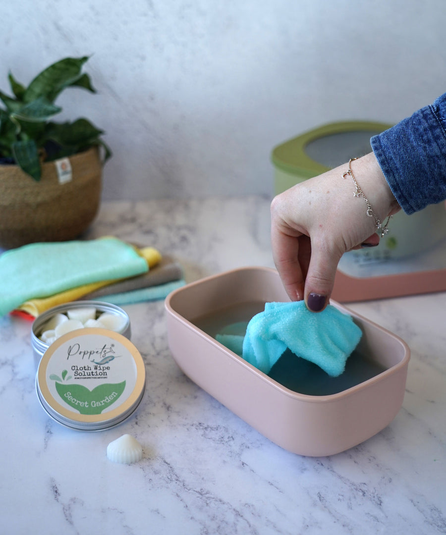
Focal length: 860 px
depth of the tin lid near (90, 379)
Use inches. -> 25.2 inches
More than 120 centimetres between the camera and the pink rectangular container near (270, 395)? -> No
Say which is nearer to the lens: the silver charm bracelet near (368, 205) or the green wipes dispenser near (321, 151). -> The silver charm bracelet
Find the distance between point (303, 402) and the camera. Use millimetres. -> 572 millimetres
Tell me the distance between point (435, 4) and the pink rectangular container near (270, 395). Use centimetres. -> 57.7 centimetres
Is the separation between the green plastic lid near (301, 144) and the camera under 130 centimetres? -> Yes
